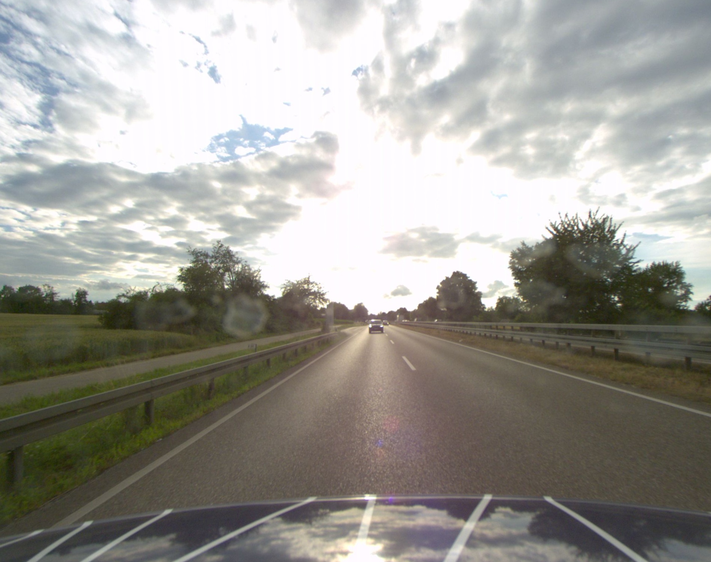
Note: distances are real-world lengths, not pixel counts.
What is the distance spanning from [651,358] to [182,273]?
30424 mm

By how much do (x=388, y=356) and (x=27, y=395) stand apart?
11670mm

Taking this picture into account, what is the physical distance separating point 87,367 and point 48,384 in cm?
273

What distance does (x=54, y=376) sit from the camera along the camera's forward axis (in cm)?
1192

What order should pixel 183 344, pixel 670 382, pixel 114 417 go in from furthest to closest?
pixel 183 344 → pixel 670 382 → pixel 114 417

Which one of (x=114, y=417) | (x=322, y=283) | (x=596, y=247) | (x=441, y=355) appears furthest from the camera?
(x=322, y=283)

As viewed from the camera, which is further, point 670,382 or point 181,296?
point 181,296

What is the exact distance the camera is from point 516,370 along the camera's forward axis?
959 cm

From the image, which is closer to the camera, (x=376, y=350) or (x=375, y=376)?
(x=375, y=376)

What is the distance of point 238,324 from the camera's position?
102 ft

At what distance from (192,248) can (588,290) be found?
43658 mm

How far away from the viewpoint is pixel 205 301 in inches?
1193

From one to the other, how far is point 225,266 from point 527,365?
37498mm

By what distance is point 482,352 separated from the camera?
14.6 m

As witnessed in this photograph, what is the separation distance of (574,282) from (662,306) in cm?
2618

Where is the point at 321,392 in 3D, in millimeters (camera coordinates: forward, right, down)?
(7816, -790, 2648)

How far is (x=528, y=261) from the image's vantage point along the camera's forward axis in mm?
40058

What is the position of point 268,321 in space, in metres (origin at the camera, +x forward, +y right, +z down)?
(39.19, -9.84, 4.79)

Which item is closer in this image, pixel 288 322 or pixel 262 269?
pixel 262 269

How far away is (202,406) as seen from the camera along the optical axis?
22.4 ft

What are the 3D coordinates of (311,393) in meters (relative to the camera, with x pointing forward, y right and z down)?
(7.79, -1.01, 2.64)

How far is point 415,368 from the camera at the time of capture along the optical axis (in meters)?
11.0

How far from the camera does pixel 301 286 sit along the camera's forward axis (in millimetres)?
65101
